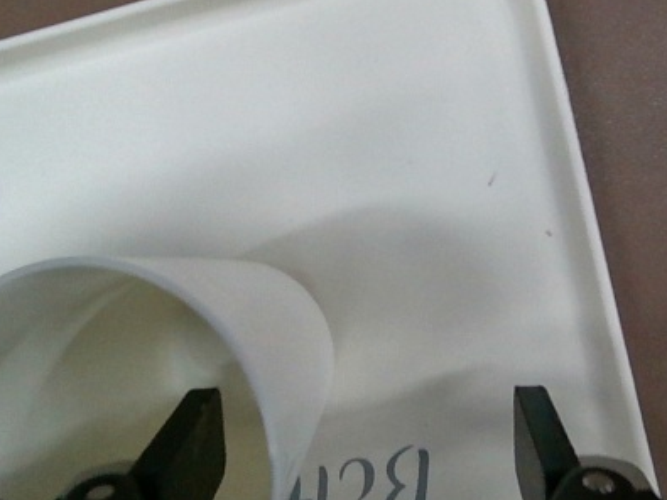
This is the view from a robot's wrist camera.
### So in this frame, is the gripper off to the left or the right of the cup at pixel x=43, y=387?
Right

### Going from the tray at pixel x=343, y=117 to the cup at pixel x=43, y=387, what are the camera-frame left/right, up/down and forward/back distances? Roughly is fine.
Left: 7 centimeters; down: 7 centimeters; back: 5 centimeters

